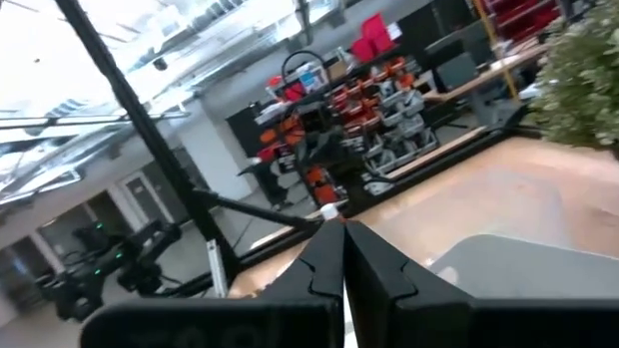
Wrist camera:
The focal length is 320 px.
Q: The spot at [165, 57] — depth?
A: 4.05 m.
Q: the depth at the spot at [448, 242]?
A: About 0.46 m from the camera.
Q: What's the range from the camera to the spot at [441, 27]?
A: It's 4.19 m away.
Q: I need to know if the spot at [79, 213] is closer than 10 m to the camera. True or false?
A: True
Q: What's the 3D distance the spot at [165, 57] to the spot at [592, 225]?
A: It comes to 4.54 m.
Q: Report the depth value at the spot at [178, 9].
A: About 3.56 m from the camera.
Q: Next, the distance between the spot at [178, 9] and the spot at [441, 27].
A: Best guess: 3.25 m.
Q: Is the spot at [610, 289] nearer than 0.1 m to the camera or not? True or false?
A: False
